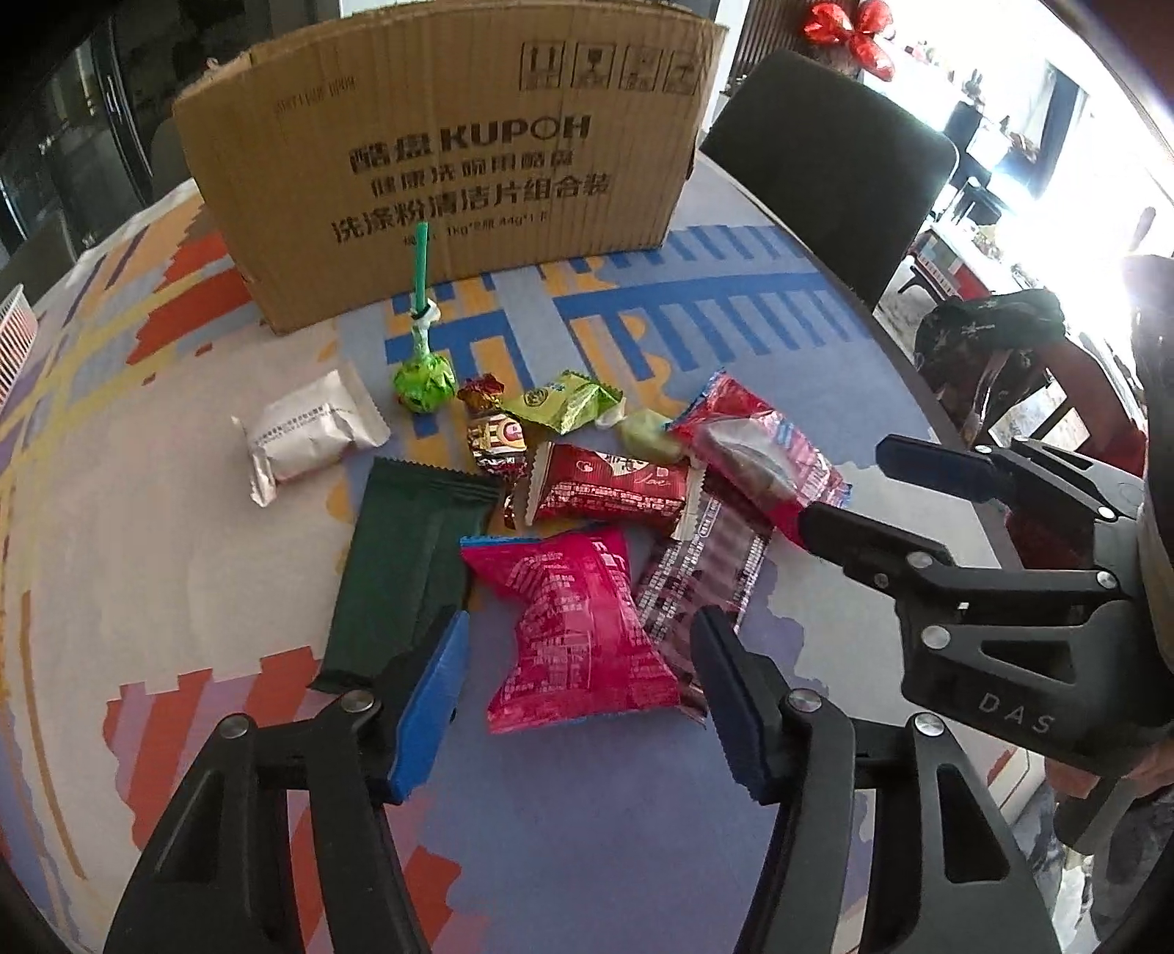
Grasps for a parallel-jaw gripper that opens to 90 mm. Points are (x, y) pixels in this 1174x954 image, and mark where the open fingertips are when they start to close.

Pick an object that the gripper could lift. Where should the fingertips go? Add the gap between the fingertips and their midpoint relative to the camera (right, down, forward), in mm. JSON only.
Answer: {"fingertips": [[309, 379], [338, 505]], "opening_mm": 69, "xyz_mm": [-109, -26, 165]}

